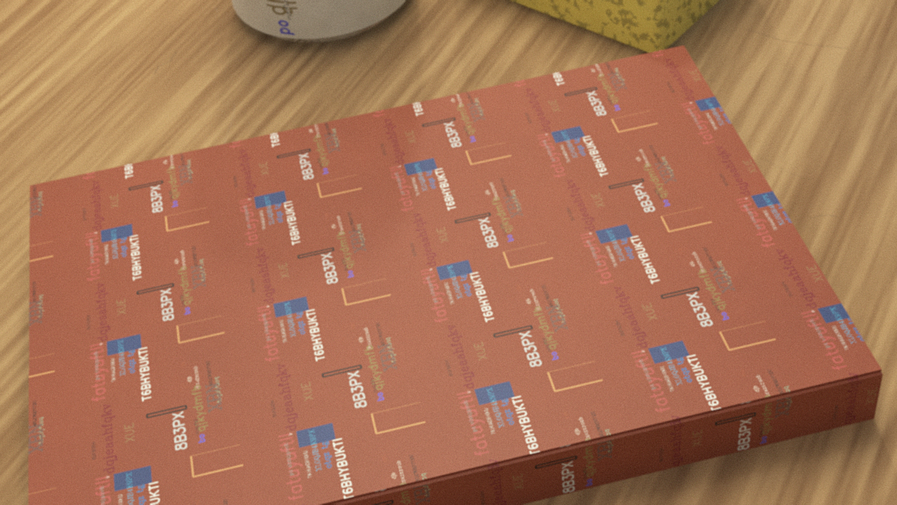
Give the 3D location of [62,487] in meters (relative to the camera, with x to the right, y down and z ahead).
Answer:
(-0.107, 0.065, 0.375)

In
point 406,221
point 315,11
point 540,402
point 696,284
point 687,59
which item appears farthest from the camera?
point 315,11

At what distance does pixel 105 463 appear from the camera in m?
0.380

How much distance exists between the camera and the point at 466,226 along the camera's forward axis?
436 mm

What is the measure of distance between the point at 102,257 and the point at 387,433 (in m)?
0.124

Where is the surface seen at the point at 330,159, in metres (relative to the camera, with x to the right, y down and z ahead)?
(-0.041, -0.032, 0.466)

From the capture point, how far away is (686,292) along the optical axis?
40.6 centimetres

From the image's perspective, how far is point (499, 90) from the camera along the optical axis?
19.07 inches

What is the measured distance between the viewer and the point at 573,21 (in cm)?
54.1

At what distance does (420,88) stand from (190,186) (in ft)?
0.350

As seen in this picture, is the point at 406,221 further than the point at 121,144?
No

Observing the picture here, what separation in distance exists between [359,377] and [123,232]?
4.23 inches

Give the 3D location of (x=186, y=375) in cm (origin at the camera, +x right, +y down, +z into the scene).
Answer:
(-7.8, 3.6, 40.1)

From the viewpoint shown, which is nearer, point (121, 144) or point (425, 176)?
point (425, 176)

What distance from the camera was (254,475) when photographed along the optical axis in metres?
0.372

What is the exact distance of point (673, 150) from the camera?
0.452m

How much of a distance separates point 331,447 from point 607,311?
0.092m

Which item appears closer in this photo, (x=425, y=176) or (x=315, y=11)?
(x=425, y=176)

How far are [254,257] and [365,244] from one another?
1.42 inches

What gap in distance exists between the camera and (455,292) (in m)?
0.415

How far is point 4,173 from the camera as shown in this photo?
0.511m

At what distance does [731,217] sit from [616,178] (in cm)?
4.1

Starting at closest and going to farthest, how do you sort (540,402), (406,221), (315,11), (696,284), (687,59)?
(540,402), (696,284), (406,221), (687,59), (315,11)
